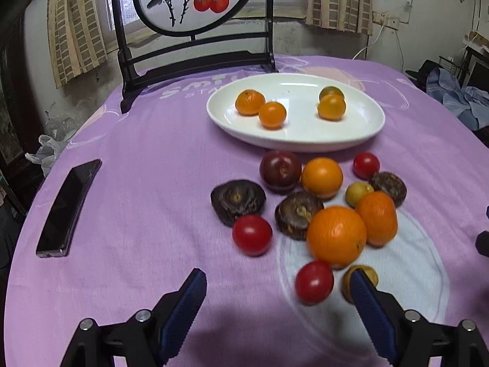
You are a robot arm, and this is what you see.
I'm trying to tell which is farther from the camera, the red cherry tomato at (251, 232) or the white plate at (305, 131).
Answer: That would be the white plate.
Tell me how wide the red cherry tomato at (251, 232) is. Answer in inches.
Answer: That'd be about 1.3 inches.
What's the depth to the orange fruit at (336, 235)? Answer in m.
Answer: Its depth is about 0.141 metres.
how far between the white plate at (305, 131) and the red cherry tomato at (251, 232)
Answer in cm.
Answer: Just about 17.2 centimetres.
